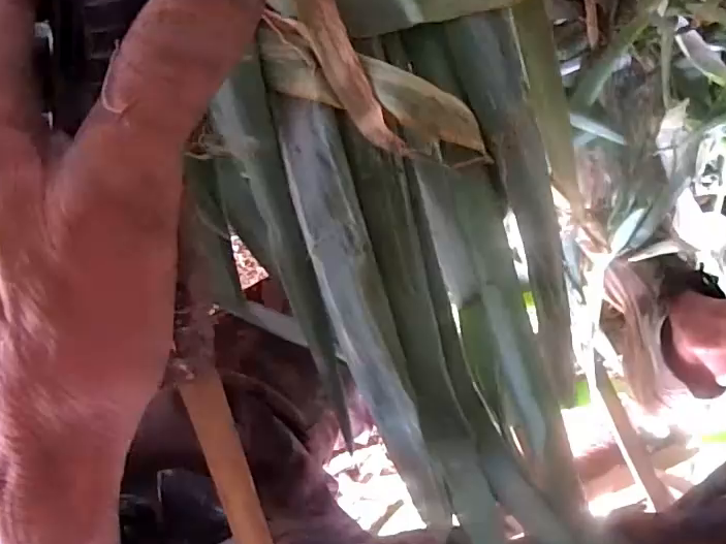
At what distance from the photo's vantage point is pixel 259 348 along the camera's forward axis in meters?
0.446

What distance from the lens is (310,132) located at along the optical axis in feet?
0.912

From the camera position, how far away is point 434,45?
0.273m

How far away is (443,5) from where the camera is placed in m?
0.260

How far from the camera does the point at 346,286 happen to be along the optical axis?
28.6 centimetres

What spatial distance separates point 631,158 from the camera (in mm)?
559

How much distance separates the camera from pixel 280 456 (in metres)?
0.358

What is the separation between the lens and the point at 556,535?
28.0 centimetres
